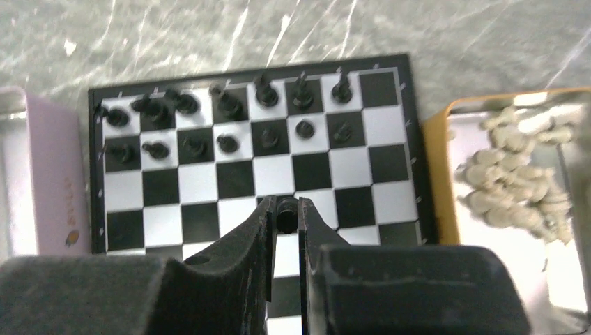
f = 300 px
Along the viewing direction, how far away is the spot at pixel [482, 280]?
about 1.3in
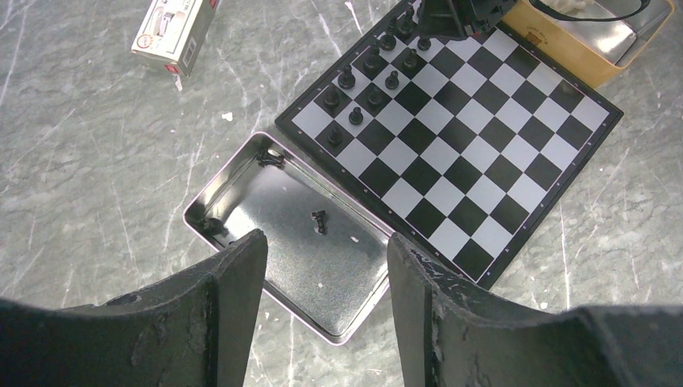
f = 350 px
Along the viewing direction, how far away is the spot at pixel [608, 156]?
about 15.7in
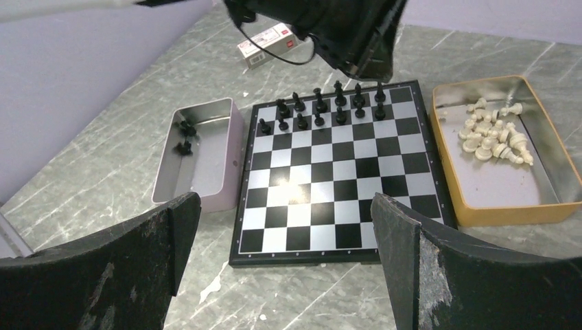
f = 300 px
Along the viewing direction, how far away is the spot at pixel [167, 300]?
about 4.5in
